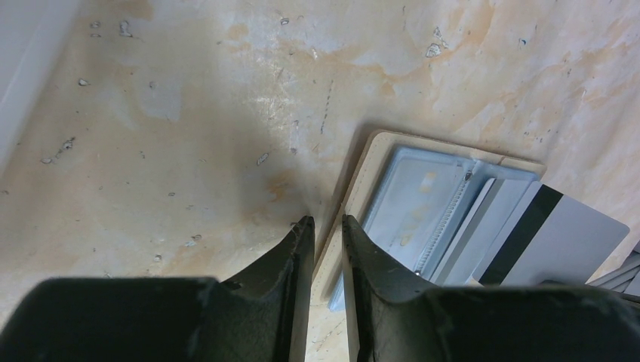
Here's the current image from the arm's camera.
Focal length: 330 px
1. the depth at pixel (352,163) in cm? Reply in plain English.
The depth is 14.9 cm.
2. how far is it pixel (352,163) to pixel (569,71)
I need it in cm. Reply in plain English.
About 15.0 cm apart.
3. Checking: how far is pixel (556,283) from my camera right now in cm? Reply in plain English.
Pixel (556,283) sits about 20.3 cm away.
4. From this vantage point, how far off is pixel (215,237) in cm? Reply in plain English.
Its depth is about 13.4 cm.
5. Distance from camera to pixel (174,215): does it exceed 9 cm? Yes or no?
Yes.
